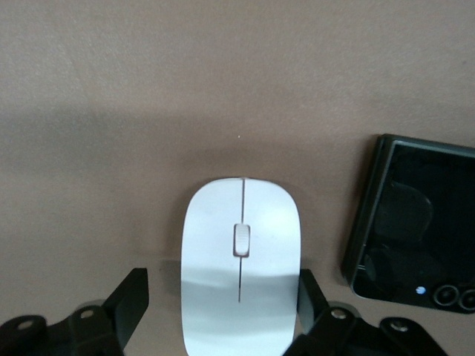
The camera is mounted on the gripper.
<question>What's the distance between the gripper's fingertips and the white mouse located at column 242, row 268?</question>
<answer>0.044 metres</answer>
